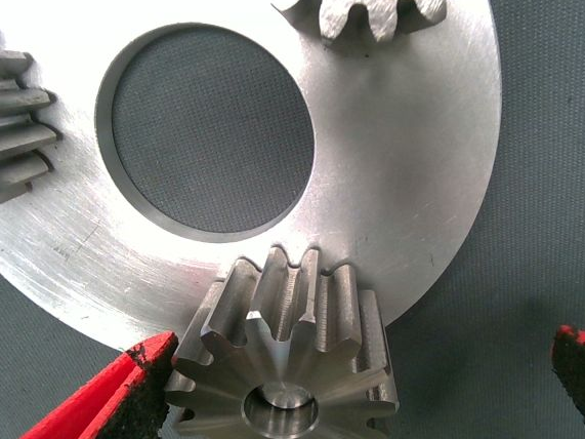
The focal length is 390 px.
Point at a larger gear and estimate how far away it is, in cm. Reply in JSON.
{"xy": [283, 380], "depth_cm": 7.8}
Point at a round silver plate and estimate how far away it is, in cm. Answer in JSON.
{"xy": [406, 113], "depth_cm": 8.8}
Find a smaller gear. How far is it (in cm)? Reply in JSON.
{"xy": [22, 134], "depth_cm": 8.2}
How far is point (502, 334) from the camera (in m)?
0.12
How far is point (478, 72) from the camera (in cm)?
8.5
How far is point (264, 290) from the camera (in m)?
0.08
